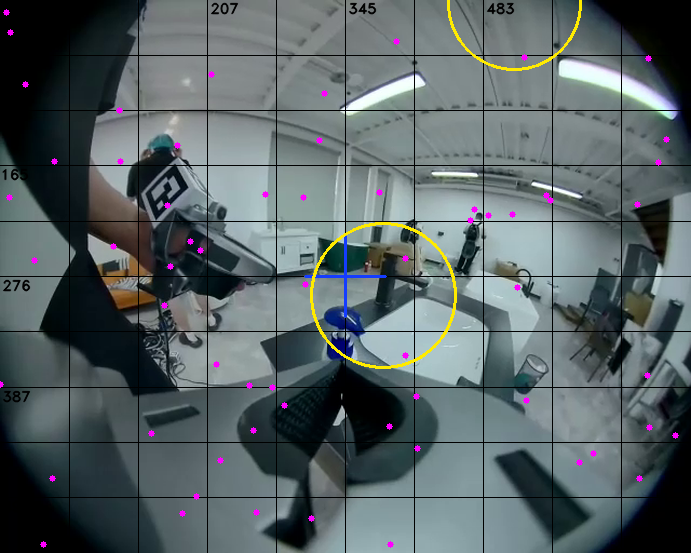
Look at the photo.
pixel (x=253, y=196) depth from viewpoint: 7 ft.
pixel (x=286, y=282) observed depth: 8 ft.
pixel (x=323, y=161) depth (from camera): 10 ft.
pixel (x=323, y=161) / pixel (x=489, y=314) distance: 12 ft.
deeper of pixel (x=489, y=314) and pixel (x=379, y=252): Pixel (x=379, y=252).
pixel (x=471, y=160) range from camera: 9 ft.
